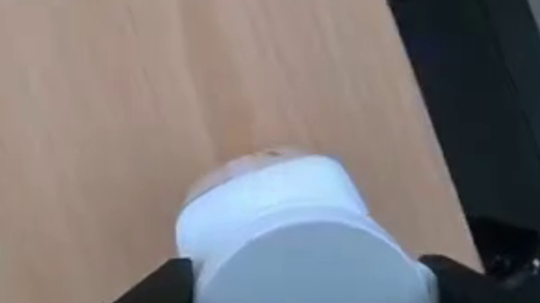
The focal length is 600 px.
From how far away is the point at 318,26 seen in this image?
0.581 feet

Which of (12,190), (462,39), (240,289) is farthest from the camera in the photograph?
(462,39)

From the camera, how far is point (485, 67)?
0.73 meters

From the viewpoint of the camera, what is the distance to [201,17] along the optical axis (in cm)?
17.4

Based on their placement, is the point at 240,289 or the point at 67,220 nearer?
the point at 240,289

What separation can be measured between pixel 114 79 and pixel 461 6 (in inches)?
25.10

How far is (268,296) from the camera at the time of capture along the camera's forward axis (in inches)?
3.57

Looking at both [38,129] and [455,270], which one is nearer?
[455,270]

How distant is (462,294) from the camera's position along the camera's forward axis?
0.297 feet

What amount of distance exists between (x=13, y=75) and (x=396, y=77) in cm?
10.8

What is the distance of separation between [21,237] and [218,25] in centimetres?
8.2

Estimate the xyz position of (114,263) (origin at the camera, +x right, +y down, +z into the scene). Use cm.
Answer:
(-4.5, 3.2, 17.0)

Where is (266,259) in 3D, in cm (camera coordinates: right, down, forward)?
(-0.1, 1.6, 9.0)

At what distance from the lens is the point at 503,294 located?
9.1 cm

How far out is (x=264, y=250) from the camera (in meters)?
0.09

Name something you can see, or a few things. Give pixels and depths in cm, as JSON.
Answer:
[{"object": "white bottle", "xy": [308, 294], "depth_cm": 9.1}]

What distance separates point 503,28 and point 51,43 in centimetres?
67.6

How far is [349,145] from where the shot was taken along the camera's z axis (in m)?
0.18
